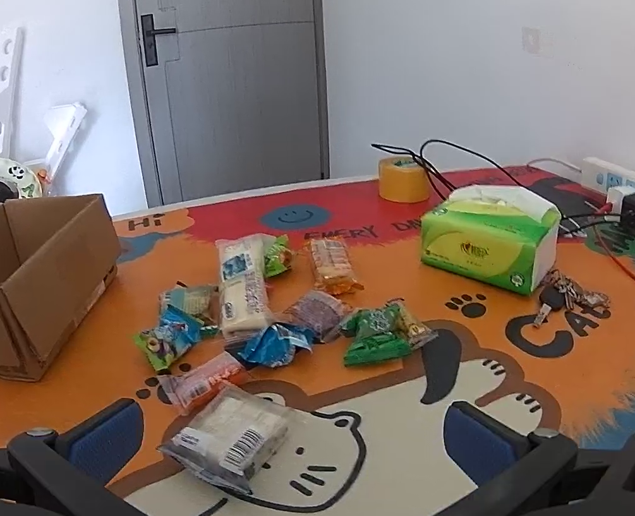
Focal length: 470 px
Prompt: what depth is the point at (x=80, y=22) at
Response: about 164.7 cm

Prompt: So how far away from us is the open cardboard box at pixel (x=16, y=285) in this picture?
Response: about 32.6 cm

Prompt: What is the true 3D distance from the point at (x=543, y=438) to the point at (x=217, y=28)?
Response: about 211.6 cm

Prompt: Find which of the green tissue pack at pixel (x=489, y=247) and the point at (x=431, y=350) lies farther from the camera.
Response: the green tissue pack at pixel (x=489, y=247)

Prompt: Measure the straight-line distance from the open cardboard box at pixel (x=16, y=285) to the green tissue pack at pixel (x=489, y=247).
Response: about 43.5 cm

